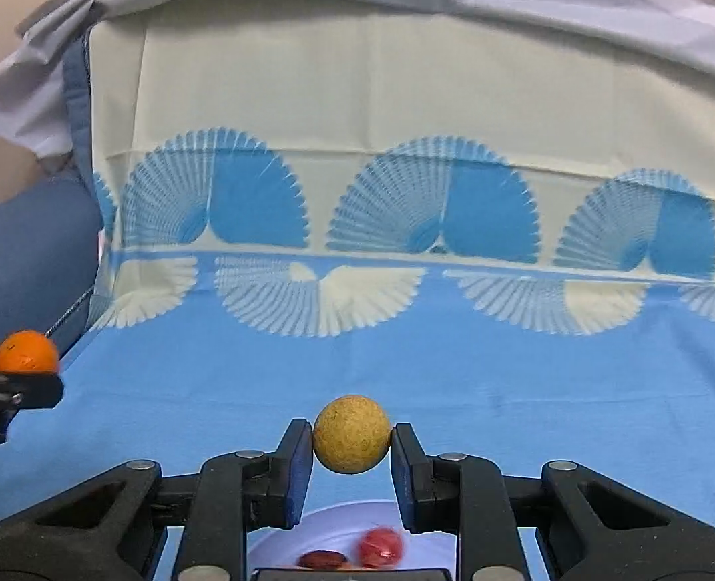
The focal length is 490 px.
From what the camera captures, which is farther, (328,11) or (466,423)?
(328,11)

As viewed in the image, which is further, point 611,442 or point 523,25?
point 523,25

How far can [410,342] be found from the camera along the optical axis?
1.750 feet

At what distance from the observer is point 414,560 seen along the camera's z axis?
301mm

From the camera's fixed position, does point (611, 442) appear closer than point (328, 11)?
Yes

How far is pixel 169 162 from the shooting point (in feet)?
2.052

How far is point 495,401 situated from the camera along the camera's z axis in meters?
0.446

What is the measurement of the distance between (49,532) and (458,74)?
0.633 metres

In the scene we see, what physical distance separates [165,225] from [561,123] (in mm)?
546

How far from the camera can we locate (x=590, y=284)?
0.611 m

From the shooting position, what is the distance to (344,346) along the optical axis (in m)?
0.533

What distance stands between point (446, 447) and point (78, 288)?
1.625ft

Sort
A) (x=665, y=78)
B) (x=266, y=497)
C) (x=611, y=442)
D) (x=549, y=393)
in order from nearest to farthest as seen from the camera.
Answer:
1. (x=266, y=497)
2. (x=611, y=442)
3. (x=549, y=393)
4. (x=665, y=78)

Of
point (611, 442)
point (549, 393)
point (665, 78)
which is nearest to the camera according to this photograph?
point (611, 442)

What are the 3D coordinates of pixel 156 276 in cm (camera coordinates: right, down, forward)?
(-27.9, -2.2, 66.0)

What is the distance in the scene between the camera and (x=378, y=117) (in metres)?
0.606

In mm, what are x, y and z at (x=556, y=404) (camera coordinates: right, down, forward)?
(187, 105, 435)

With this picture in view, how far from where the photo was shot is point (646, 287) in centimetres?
60.4

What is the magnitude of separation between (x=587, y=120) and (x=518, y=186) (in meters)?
0.134

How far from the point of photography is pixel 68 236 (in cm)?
56.8

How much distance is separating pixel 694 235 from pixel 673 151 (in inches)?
5.02

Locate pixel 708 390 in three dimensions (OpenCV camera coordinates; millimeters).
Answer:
(367, 99, 422)

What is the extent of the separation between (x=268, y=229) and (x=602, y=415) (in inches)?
18.25
